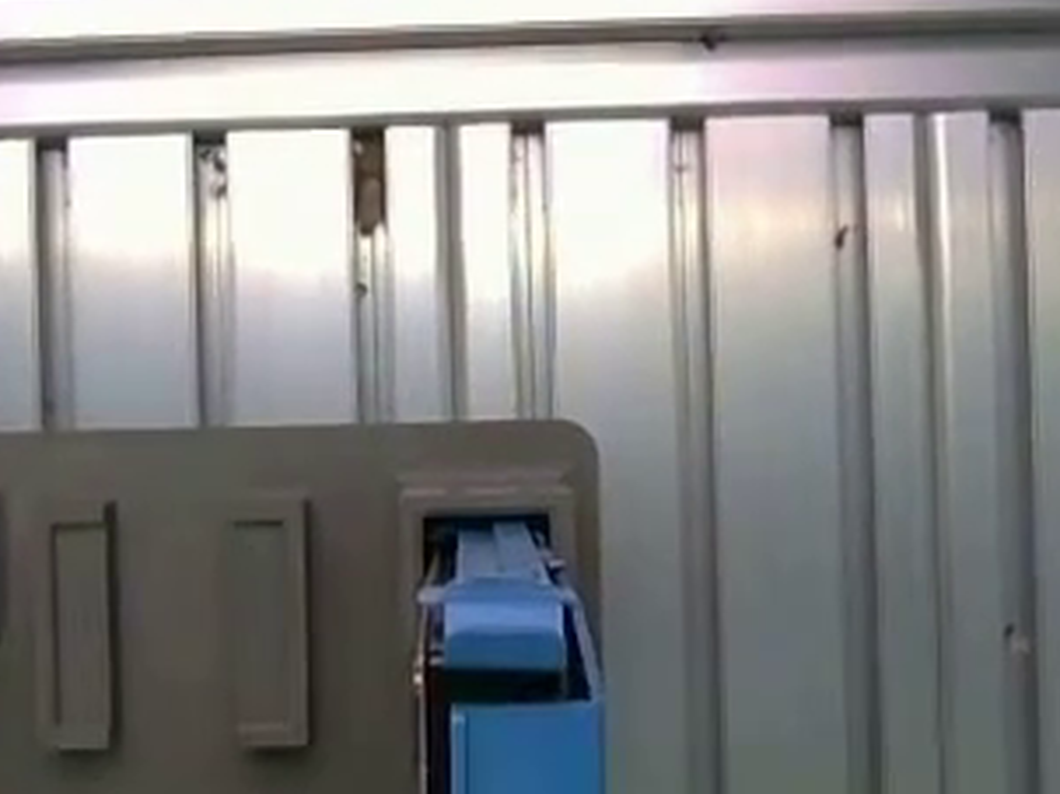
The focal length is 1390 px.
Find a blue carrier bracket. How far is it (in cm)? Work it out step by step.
Pixel: (516, 659)
Edge pixels: (447, 718), (600, 701)
Size in pixels = sqrt((600 - 447)^2 + (718 - 701)^2) = 154 px
Actual size: about 2.1 cm
Depth = focal length * actual size / size in pixels = 1390 * 2.1 / 154 = 19.0 cm
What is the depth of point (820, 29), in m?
0.347
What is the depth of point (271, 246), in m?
0.347
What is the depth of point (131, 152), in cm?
34.8
